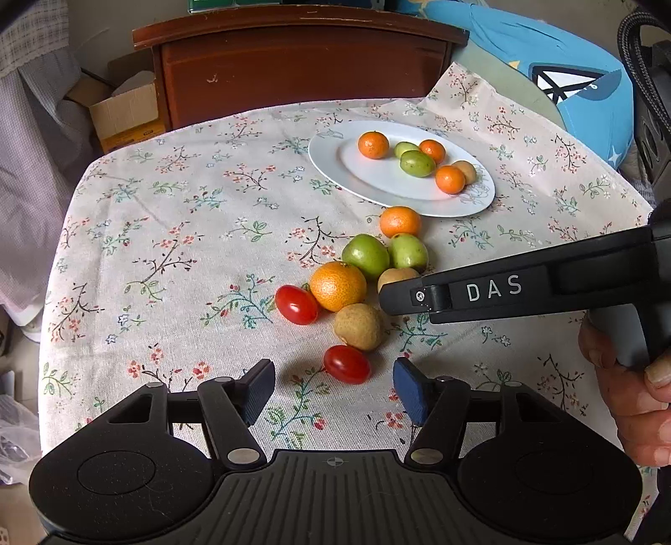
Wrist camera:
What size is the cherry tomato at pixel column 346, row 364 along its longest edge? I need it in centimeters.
2.8 centimeters

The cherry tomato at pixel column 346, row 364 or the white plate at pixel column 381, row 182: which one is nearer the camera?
The cherry tomato

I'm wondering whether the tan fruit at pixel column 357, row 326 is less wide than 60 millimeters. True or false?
True

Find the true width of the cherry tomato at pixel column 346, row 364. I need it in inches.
0.8 inches

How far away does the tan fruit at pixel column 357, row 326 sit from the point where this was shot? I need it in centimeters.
17.2 centimeters

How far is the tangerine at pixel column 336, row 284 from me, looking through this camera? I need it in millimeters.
186 millimeters

